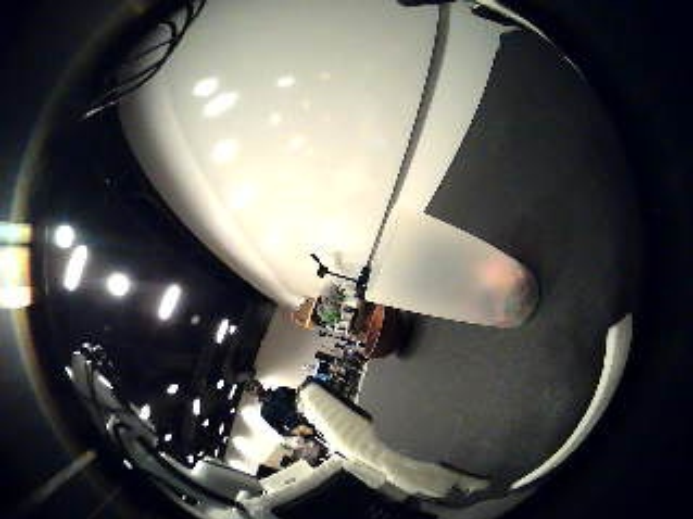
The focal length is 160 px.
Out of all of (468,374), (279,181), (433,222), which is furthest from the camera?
(279,181)

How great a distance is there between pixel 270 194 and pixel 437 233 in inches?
41.35

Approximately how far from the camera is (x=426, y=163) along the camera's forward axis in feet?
1.694

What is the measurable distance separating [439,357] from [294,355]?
20.682 feet

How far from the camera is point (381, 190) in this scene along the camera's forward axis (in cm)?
67.8

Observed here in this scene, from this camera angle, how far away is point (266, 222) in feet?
4.077

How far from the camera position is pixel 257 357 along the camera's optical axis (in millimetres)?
5203

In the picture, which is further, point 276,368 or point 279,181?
point 276,368

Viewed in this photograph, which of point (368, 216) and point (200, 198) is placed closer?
point (368, 216)

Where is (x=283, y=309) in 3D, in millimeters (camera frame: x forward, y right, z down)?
(6077, -2427, 1931)

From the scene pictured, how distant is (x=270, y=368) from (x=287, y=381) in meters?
0.800

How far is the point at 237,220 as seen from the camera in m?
1.380

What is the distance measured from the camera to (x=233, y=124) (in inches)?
21.51

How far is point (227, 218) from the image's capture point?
141.9 cm

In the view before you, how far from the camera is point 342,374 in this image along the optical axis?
15.409 ft

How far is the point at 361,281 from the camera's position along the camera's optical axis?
1.276 m

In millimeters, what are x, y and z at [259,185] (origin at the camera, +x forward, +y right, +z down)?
(888, -526, -445)

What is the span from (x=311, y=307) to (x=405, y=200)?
2376mm

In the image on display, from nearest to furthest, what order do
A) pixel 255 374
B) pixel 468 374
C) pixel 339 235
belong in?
pixel 468 374 → pixel 339 235 → pixel 255 374

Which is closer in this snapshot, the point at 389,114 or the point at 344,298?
the point at 389,114

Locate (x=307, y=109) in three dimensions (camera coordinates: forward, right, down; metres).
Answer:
(0.451, -0.140, -0.529)

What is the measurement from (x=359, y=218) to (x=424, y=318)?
0.632m

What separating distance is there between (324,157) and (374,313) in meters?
0.643
